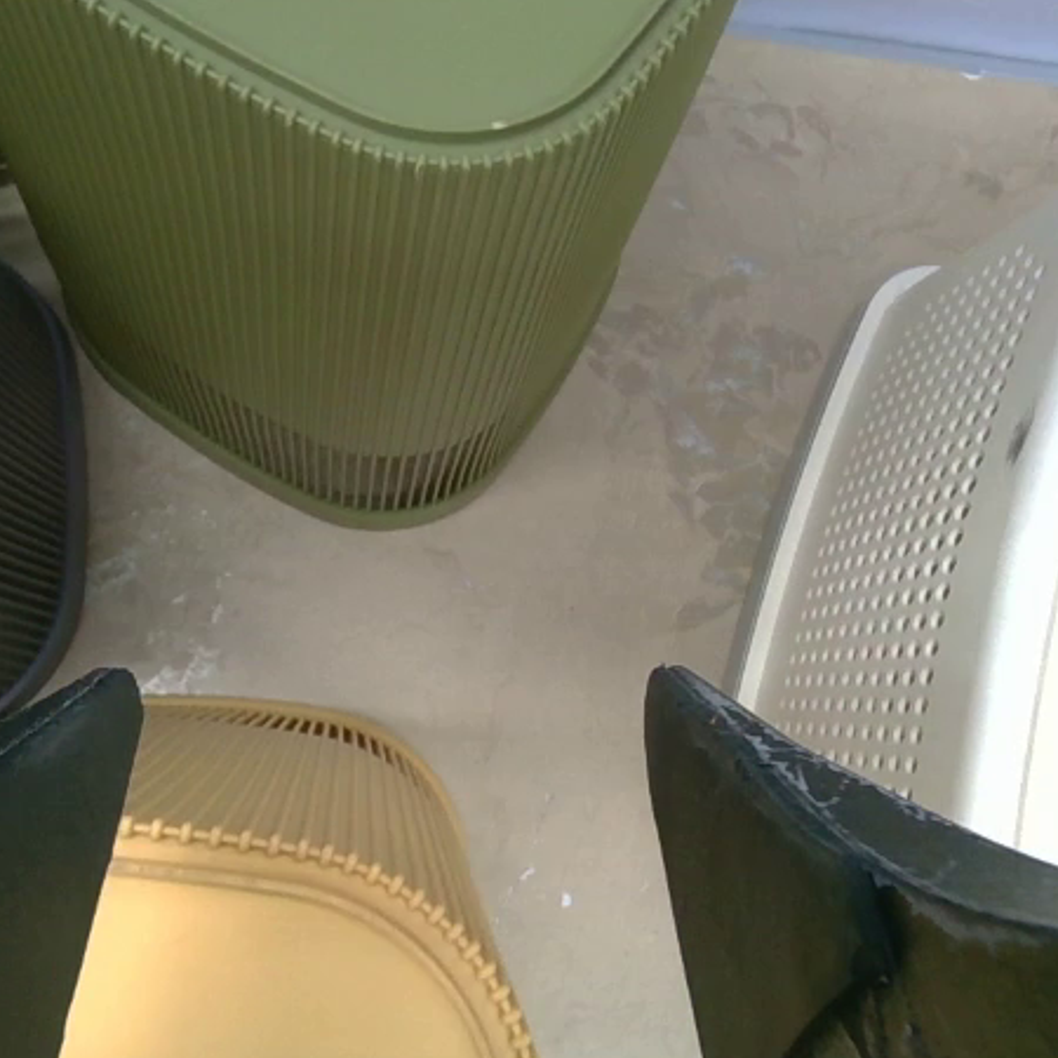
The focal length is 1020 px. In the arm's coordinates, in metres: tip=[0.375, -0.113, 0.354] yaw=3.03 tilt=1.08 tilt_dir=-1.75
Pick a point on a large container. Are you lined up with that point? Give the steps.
Large container: pixel (339, 139)
Where the gripper would land if lowered straight down: (346, 735)
Error right in the picture ≈ -0.011 m
Error up in the picture ≈ 0.115 m
Picture right, in the arm's axes = (cos(yaw), sin(yaw)) = (cos(3.03), sin(3.03)) = (-0.994, 0.111)
Picture up, in the arm's axes = (-sin(yaw), cos(yaw)) = (-0.111, -0.994)
Move = error right × picture right + error up × picture up = -0.011 × (-0.994, 0.111) + 0.115 × (-0.111, -0.994) = (-0.002, -0.116) m
New position = tip + move = (0.375, -0.113) + (-0.002, -0.116) = (0.373, -0.229) m
Distance to move = √((-0.002)² + (-0.116)²) = 0.116 m
Lined up (within 0.02 m)? 0.116 ≥ 0.02, so no
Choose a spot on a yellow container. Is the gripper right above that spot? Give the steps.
Yellow container: pixel (290, 955)
Where the gripper would land if lowered straight down: (346, 735)
Error right in the picture ≈ -0.015 m
Error up in the picture ≈ -0.045 m
Picture right, in the arm's axes = (cos(yaw), sin(yaw)) = (cos(3.03), sin(3.03)) = (-0.994, 0.111)
Picture up, in the arm's axes = (-sin(yaw), cos(yaw)) = (-0.111, -0.994)
Move = error right × picture right + error up × picture up = -0.015 × (-0.994, 0.111) + (-0.045) × (-0.111, -0.994) = (0.020, 0.043) m
New position = tip + move = (0.375, -0.113) + (0.020, 0.043) = (0.395, -0.070) m
Distance to move = √(0.020² + 0.043²) = 0.047 m
Lined up (within 0.02 m)? 0.047 ≥ 0.02, so no
